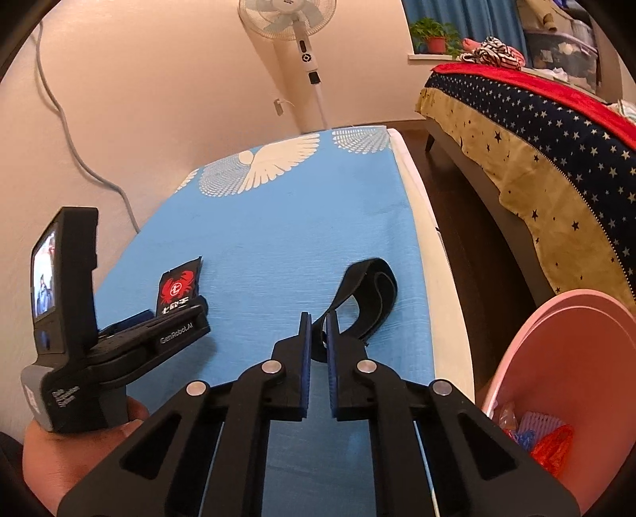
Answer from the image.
The camera is separated from the spot at (417, 203) by 22 centimetres.
The depth of the spot at (506, 181) is 34 centimetres.
Of the pair the spot at (464, 326) and the spot at (365, 372), the one farther out is the spot at (464, 326).
The black strap at (370, 294) appears at a camera distance of 14 centimetres.
The distance from the camera to the spot at (212, 119) is 60 centimetres.
The camera is separated from the spot at (475, 177) by 52 centimetres.
The spot at (223, 212) sits 33 centimetres from the camera.
